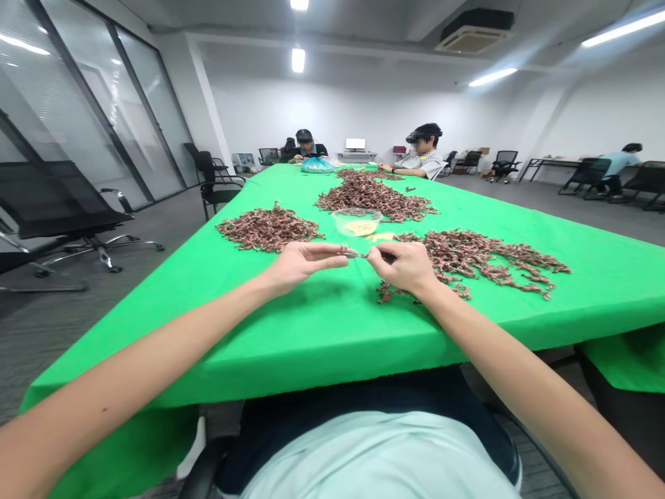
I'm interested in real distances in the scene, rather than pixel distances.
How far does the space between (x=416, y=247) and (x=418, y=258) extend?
0.069 feet

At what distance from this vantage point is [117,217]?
168.3 centimetres

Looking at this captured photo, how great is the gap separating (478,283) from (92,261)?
2.377 metres

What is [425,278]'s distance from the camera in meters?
0.297

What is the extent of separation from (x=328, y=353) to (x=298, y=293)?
12.6cm

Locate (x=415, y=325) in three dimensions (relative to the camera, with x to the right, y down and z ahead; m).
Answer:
(0.116, 0.141, 0.301)

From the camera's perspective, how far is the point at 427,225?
66.3 cm

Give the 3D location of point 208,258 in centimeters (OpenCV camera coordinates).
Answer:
(-26.2, 2.4, 48.2)

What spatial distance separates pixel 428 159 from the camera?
1756 mm

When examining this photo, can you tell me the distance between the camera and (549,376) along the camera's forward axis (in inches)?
8.66

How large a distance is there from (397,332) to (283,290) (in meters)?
0.173

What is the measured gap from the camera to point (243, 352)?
0.928 ft

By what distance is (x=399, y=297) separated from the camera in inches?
13.94

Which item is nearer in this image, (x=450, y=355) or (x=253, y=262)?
(x=450, y=355)

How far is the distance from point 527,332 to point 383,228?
0.429 metres

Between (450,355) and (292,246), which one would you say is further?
(450,355)

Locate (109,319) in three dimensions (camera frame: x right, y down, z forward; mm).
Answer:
(-321, 134, 336)

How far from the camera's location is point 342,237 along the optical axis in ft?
1.911

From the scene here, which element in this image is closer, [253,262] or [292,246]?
[292,246]

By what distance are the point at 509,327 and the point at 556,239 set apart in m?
0.465

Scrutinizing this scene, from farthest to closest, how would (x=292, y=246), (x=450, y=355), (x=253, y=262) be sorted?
(x=253, y=262) > (x=450, y=355) > (x=292, y=246)

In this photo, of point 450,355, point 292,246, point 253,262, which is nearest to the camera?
point 292,246

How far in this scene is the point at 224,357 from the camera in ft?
0.925
